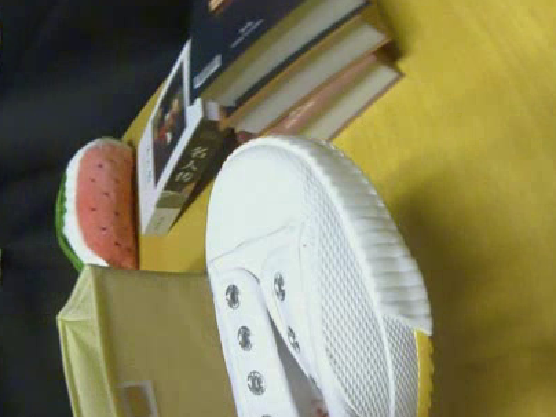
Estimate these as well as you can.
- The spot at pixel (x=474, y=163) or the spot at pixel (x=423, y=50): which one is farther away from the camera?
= spot at pixel (x=423, y=50)
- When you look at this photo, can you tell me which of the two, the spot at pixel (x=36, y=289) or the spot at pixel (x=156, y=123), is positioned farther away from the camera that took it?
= spot at pixel (x=36, y=289)
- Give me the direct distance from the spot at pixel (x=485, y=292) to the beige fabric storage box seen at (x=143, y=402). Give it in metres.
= 0.289
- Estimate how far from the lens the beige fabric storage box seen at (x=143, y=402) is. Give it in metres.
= 0.335
